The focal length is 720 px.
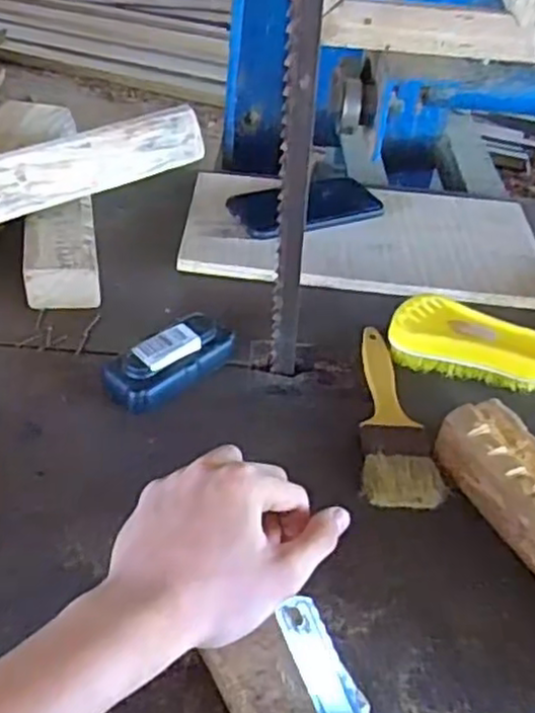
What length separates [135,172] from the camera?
2.151 ft

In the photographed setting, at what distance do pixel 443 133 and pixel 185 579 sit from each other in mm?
780

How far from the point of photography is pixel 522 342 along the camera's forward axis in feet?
1.783

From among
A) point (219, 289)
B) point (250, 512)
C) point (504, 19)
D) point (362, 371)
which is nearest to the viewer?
point (250, 512)

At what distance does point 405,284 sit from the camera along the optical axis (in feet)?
2.168

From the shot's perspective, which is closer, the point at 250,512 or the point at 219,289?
the point at 250,512

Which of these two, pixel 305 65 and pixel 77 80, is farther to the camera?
pixel 77 80

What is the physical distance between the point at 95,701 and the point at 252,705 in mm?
76

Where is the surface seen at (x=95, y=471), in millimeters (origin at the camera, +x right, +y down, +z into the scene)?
(-114, 76, 479)

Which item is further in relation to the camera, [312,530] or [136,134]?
[136,134]

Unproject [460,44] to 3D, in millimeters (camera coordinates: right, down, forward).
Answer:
(111, -180, 417)

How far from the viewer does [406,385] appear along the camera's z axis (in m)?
0.576

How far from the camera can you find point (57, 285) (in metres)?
0.580

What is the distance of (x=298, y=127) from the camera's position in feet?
1.369

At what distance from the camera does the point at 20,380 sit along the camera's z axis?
530mm

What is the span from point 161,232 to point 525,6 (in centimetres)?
37.7

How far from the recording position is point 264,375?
0.568 m

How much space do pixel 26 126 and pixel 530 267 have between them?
1.794 feet

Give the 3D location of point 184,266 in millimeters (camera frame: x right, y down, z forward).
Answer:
(-74, -81, 646)

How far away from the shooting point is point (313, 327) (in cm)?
61.2

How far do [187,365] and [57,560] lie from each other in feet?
0.572

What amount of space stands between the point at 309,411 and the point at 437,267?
9.06 inches

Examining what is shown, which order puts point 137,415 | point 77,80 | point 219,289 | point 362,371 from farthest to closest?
point 77,80 > point 219,289 > point 362,371 > point 137,415
